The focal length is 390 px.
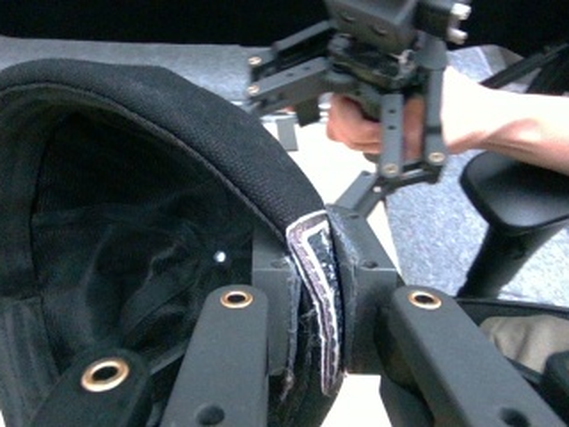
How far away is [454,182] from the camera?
50.07 inches

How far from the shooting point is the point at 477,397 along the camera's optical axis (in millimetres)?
53

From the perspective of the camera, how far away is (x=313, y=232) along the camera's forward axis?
8.9 cm

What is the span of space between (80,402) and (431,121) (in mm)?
197

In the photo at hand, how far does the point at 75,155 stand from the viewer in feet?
0.584

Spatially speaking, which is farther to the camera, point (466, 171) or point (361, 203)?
point (466, 171)

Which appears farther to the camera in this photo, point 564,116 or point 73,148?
point 564,116

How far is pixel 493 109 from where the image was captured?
287 mm

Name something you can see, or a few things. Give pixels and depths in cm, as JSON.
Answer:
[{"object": "black cap", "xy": [116, 205], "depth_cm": 19.3}]

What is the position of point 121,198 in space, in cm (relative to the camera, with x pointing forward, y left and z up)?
(19.3, 8.2, 0.8)

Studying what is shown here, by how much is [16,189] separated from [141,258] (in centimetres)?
6.5

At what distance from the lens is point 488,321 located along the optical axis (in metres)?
0.457

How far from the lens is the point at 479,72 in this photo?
1.478m

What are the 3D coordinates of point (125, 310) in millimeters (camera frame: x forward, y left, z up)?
(195, 82, -50)

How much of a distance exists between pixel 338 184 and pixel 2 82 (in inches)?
11.55

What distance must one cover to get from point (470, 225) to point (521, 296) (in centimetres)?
25.0

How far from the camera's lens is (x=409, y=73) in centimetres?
21.2

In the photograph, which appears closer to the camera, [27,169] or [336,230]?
[336,230]
